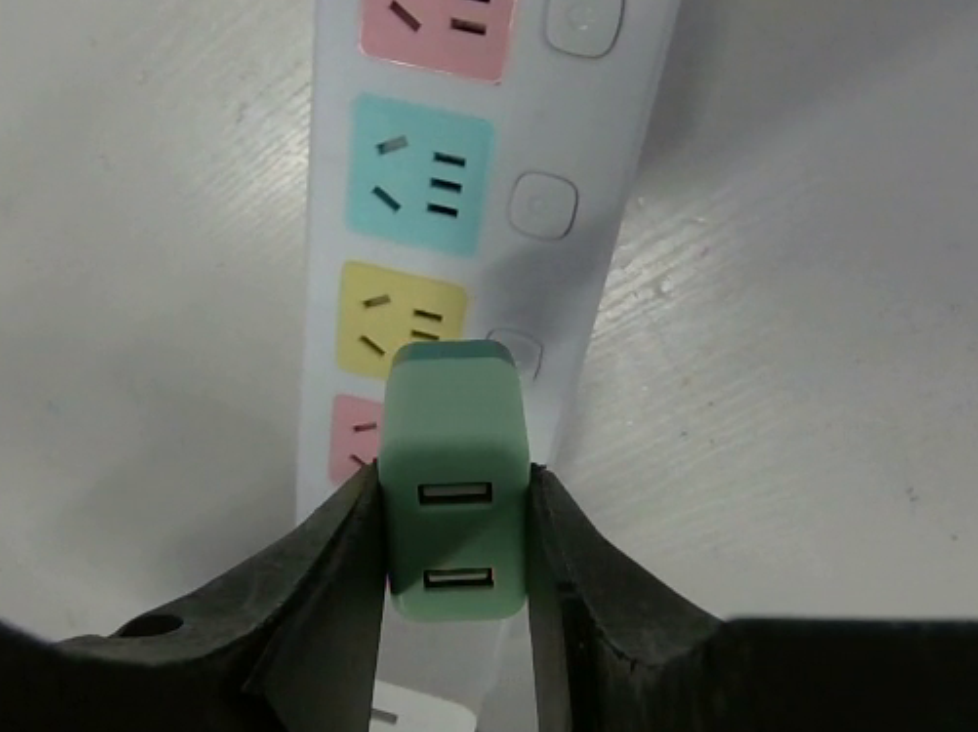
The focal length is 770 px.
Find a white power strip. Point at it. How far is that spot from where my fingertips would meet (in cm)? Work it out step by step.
Where the fingertips would meet: pixel (458, 491), depth: about 14.9 cm
White power strip: pixel (490, 63), depth: about 16.6 cm
Ahead = object depth - fingertip depth = 16.6 - 14.9 = 1.7 cm
Right of the fingertips: about 0.6 cm
Down from the fingertips: about -9.1 cm
Distance = sqrt(ahead^2 + right^2 + down^2) = sqrt(1.7^2 + 0.6^2 + (-9.1)^2) = 9.3 cm
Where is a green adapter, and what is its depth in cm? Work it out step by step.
Pixel: (455, 457)
Edge pixels: (381, 481), (528, 481)
Size in pixels = 528 - 381 = 147 px
Actual size: about 2.6 cm
Distance from the camera = focal length * actual size / size in pixels = 770 * 2.6 / 147 = 13.6 cm
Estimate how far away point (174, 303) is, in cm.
25.2
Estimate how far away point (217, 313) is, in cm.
25.1
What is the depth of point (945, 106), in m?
0.180
